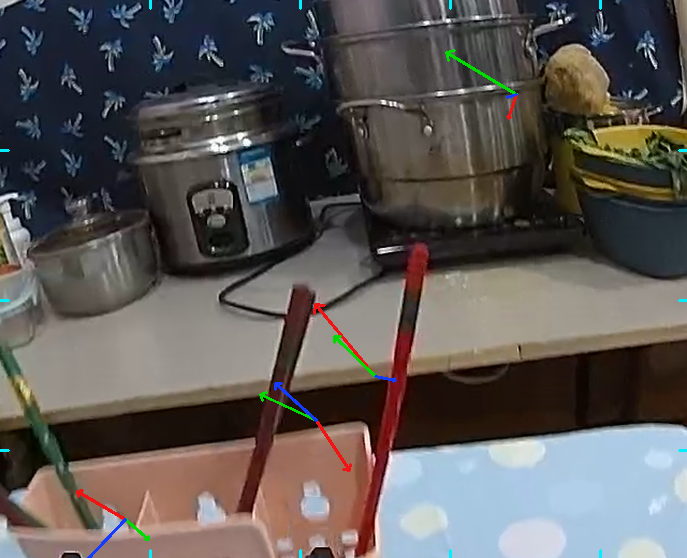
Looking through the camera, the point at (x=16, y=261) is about 1.055 m away.
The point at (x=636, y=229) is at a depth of 0.726 m.
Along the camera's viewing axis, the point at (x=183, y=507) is 0.345 m out.
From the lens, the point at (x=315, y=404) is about 0.672 m away.
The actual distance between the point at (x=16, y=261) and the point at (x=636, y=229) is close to 0.959 m.
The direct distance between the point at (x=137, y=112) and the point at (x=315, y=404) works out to 0.502 m.
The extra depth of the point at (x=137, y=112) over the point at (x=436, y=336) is 0.223 m.
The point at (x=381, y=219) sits 0.898 m from the camera.
